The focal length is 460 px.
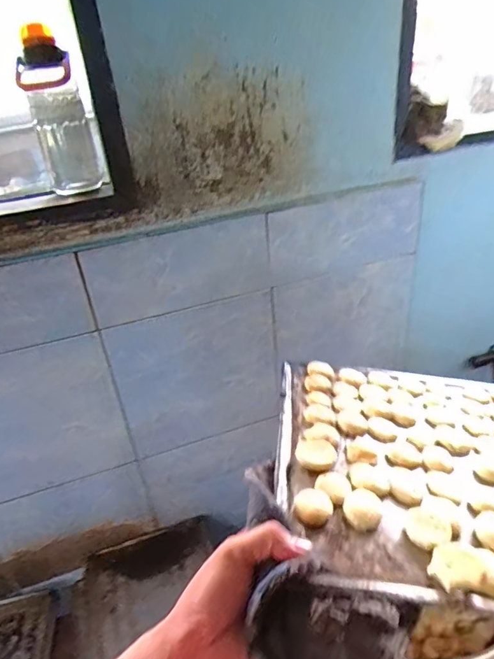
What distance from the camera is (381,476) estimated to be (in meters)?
0.43

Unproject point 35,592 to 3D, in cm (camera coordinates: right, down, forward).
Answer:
(-58.2, 72.2, 126.0)

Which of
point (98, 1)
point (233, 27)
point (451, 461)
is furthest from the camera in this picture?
point (233, 27)

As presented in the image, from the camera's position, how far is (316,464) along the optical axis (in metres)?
0.44

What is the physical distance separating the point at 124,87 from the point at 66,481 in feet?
3.03

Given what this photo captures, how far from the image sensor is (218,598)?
331mm

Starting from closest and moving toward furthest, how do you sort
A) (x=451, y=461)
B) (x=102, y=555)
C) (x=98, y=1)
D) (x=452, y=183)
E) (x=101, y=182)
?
1. (x=451, y=461)
2. (x=98, y=1)
3. (x=101, y=182)
4. (x=452, y=183)
5. (x=102, y=555)

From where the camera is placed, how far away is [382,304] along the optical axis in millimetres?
1243

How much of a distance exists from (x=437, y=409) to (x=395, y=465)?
13.5cm

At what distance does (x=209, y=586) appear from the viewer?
33.6 centimetres

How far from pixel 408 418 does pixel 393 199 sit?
0.72 metres

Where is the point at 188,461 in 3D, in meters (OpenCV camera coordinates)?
(-0.162, 0.362, 1.260)

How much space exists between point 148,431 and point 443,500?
0.88 meters

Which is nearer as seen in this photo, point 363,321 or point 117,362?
point 117,362

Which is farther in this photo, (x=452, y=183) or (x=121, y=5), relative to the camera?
(x=452, y=183)

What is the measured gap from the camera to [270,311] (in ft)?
3.71

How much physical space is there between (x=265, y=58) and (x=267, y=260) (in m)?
0.41

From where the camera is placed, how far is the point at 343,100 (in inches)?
37.40

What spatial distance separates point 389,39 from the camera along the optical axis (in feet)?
3.02

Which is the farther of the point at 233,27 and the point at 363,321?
the point at 363,321

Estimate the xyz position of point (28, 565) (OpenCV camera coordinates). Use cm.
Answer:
(-59.2, 63.9, 124.1)

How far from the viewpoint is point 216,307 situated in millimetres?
1087

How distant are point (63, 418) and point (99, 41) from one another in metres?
0.79
